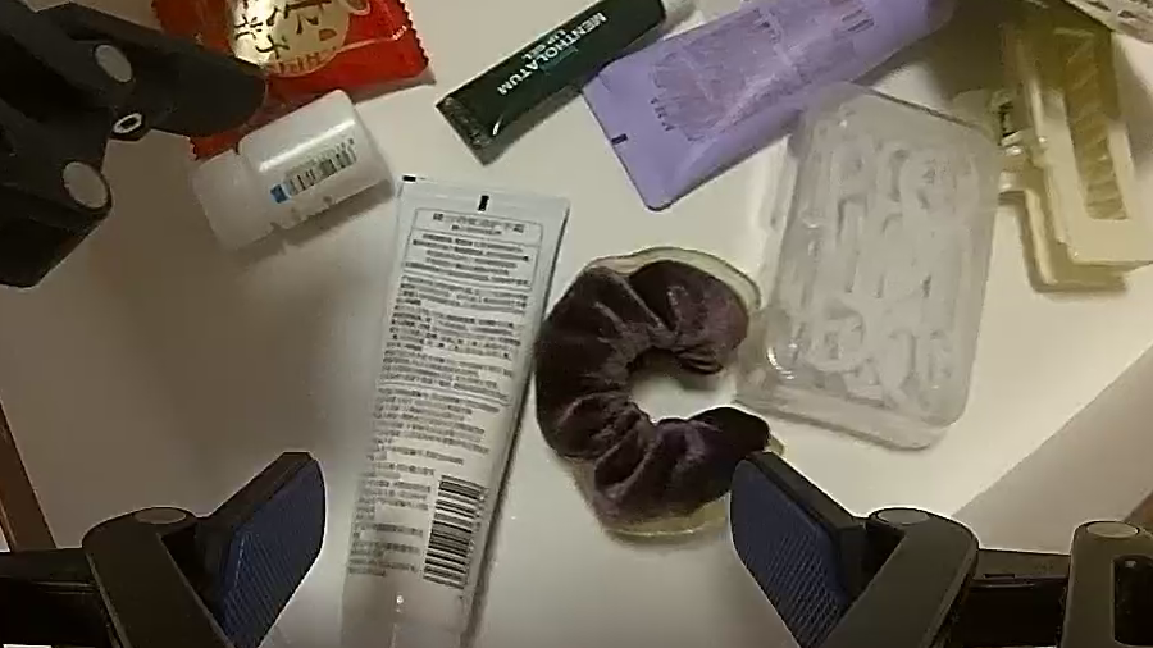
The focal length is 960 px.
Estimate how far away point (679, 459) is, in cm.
20.7
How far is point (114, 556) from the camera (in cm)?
8.2
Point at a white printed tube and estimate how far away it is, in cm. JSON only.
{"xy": [450, 418], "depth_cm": 22.5}
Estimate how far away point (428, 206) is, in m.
0.261
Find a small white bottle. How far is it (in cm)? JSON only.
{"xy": [291, 174], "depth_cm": 24.2}
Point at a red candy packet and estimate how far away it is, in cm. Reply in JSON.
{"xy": [297, 28], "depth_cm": 25.6}
